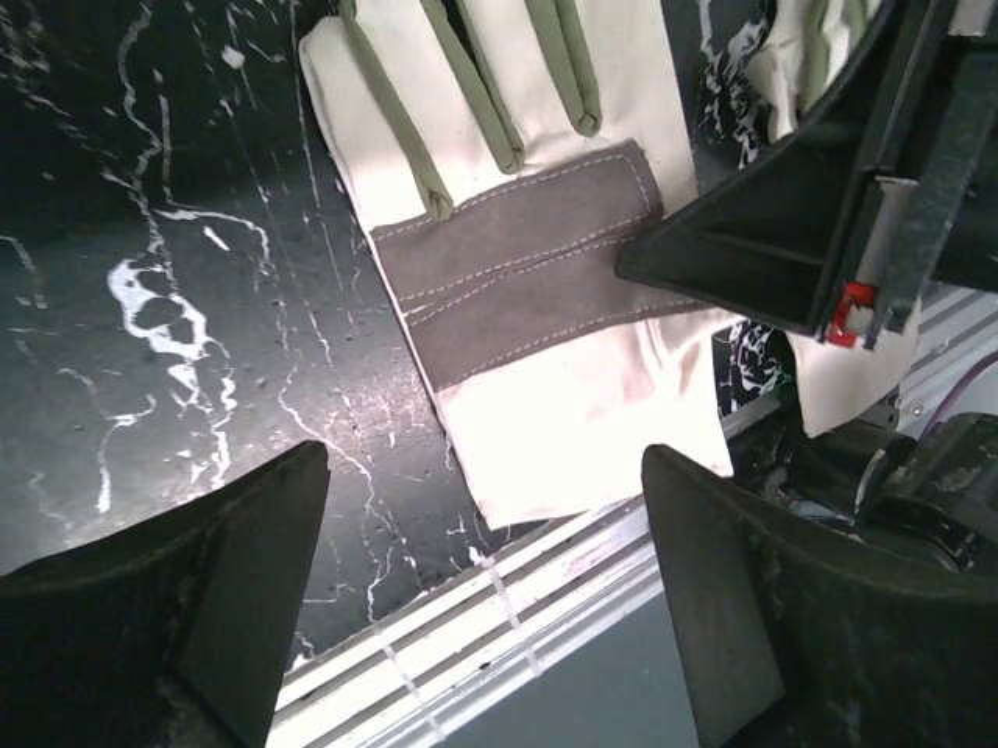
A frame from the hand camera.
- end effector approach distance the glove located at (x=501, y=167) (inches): 5.4
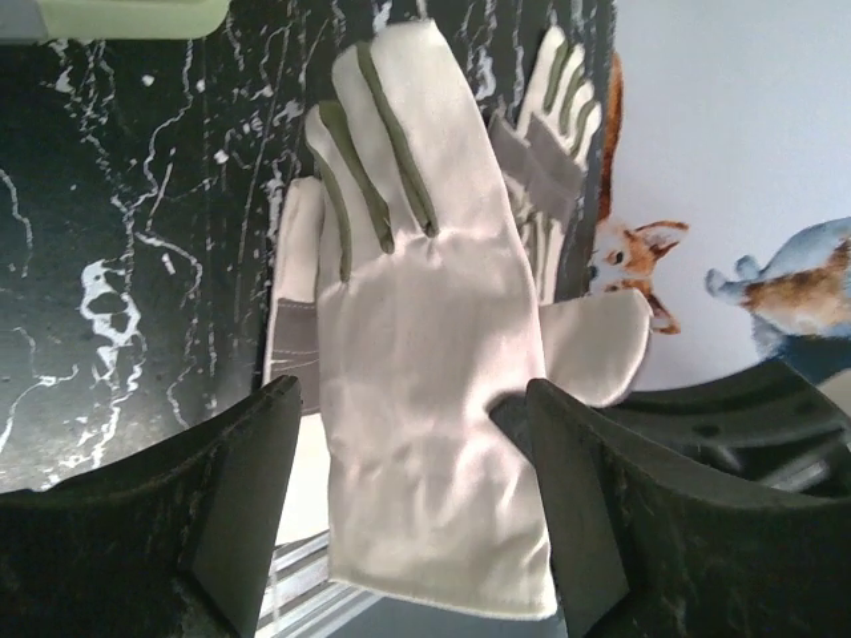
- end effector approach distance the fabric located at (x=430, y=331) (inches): 2.4
